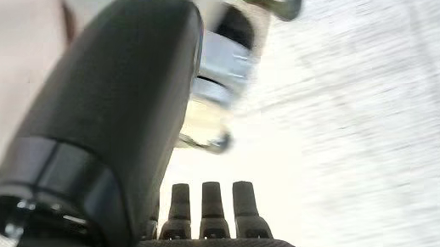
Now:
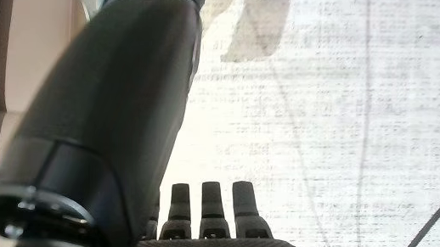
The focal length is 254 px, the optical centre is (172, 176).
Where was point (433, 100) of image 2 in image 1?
out of view
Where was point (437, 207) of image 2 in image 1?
out of view
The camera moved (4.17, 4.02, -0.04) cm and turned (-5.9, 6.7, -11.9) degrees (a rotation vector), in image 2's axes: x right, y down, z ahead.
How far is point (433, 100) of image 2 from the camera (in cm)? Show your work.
In image 1: out of view, so can't triangulate
Estimated depth ≈ 54.7 cm
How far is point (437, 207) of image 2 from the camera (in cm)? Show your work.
In image 1: out of view, so can't triangulate
Estimated depth ≈ 57.4 cm
